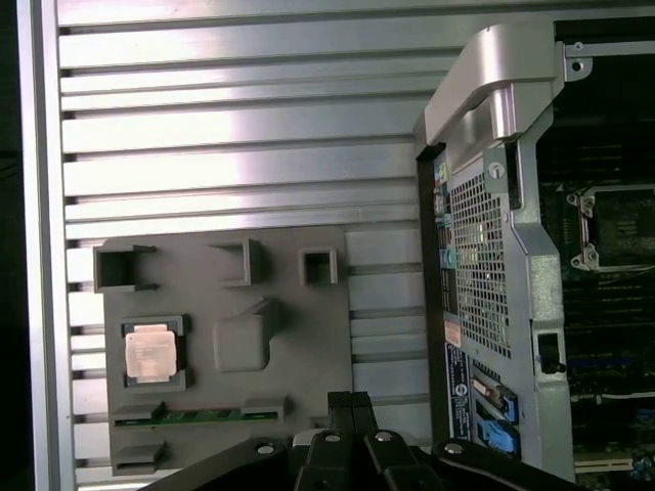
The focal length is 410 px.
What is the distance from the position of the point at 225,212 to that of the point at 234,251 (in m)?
0.038

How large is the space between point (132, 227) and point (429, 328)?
0.281 m

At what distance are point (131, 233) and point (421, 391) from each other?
300 millimetres

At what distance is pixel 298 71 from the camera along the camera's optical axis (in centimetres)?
37.5

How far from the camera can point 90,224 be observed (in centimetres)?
37.0

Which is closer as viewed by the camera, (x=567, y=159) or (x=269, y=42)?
(x=567, y=159)

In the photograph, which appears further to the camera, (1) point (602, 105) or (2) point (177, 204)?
(2) point (177, 204)

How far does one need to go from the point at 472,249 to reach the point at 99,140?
338 mm

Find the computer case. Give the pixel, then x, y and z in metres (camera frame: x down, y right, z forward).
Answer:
(490, 205), at (-0.027, 0.099, 0.244)

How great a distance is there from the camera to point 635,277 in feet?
1.143

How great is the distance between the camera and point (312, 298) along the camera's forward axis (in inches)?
14.32

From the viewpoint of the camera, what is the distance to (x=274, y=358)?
0.361m

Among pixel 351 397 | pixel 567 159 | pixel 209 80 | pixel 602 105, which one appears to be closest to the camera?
pixel 351 397

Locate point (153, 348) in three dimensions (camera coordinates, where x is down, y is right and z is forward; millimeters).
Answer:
(84, -147, 345)

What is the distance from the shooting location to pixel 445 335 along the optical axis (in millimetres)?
346

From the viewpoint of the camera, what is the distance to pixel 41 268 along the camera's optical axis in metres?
0.368

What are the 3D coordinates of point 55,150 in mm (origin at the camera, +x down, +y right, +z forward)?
(-91, -249, 371)

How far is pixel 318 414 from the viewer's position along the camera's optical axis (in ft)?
1.178
